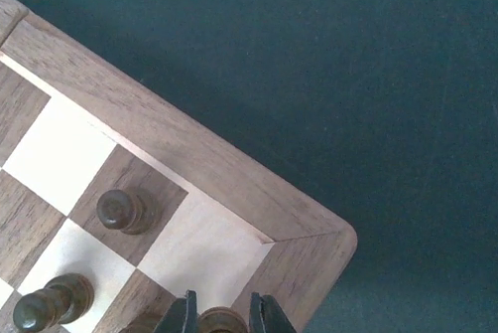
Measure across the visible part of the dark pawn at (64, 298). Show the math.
Physical size: about 2.7 cm
Edges: (14, 324), (92, 285)
Size in the image = sqrt((92 - 14)^2 + (324 - 285)^2) = 87 px
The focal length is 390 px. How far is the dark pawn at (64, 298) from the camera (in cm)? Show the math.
Distance from the camera = focal length * physical size / size in the image = 390 * 2.7 / 87 = 12.1 cm
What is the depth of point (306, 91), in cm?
15.5
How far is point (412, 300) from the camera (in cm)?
14.4
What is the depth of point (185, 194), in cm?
13.0
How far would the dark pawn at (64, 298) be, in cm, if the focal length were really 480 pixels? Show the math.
Distance from the camera = focal length * physical size / size in the image = 480 * 2.7 / 87 = 14.9 cm
